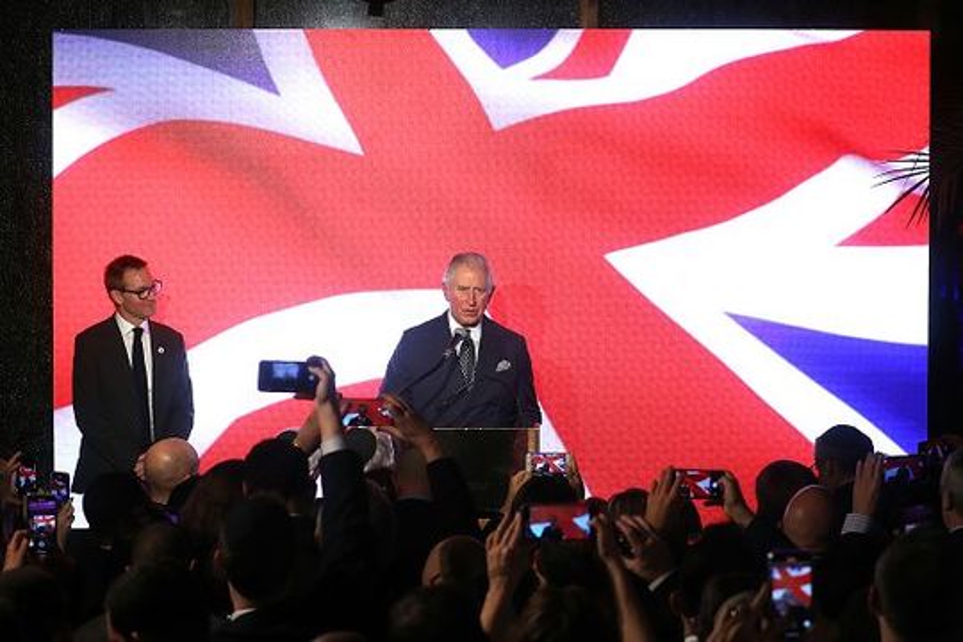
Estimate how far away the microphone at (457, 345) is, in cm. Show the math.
Edges: (460, 327), (460, 360)
Actual size across the line of sight ≈ 13.5 cm
Size in pixels = 360 - 327 = 33 px
Focal length ≈ 1780 px
Distance = focal length · actual size / size in pixels = 1780 · 13.5 / 33 = 728.2 cm
